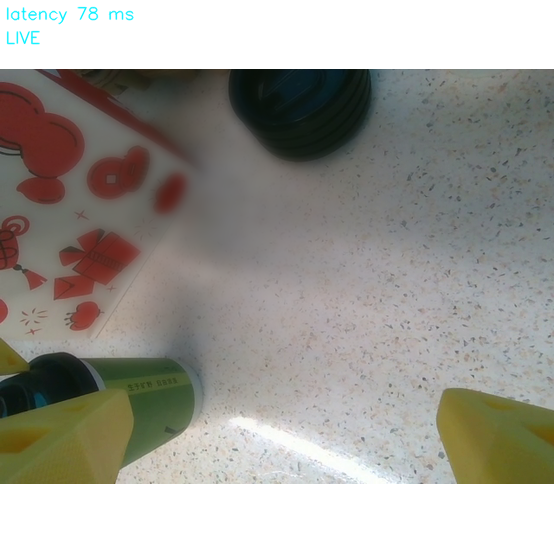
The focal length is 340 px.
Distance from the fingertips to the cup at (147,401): 16.8cm.
